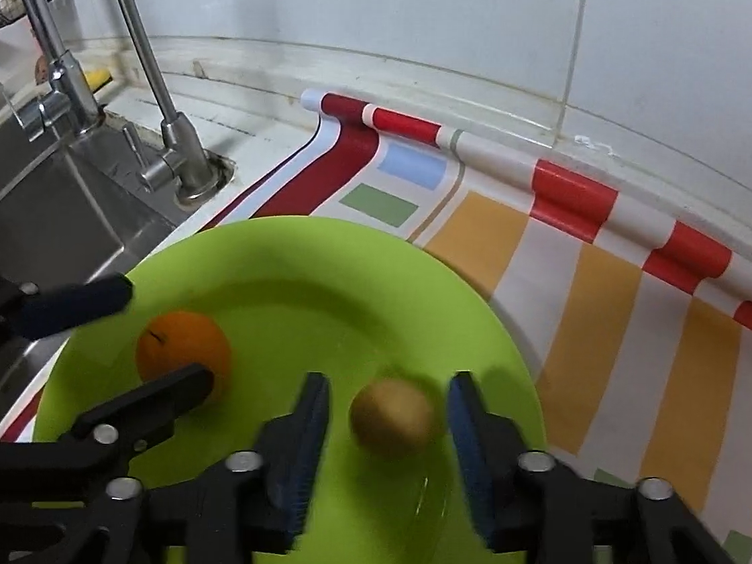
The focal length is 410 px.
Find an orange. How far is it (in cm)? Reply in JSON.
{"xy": [184, 348], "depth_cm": 13.9}
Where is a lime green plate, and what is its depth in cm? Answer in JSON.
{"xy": [316, 267], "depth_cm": 18.7}
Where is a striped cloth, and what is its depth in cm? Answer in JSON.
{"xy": [683, 348], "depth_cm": 16.2}
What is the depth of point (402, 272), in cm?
17.8
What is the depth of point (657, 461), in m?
0.132
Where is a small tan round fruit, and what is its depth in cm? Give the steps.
Pixel: (392, 416)
Edges: (350, 422), (435, 410)
Apparent size = √((435 − 350)² + (422 − 410)²) = 86 px
Actual size ≈ 2.9 cm
Depth = focal length × actual size / apparent size = 410 × 2.9 / 86 = 13.8 cm
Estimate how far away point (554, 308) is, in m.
0.183
